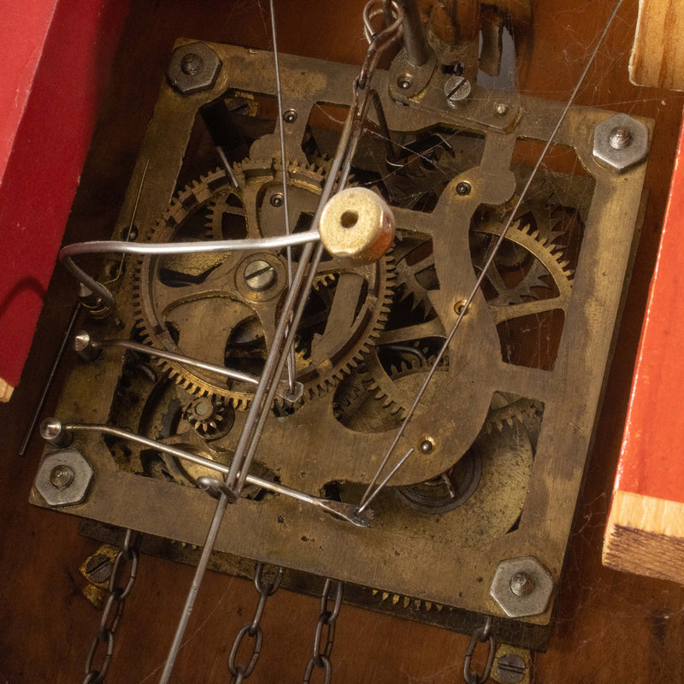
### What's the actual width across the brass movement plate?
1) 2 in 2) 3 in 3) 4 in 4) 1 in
3) 4 in

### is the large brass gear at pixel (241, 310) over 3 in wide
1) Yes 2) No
2) No

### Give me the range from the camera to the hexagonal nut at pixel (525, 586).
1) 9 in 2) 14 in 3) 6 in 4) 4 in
1) 9 in

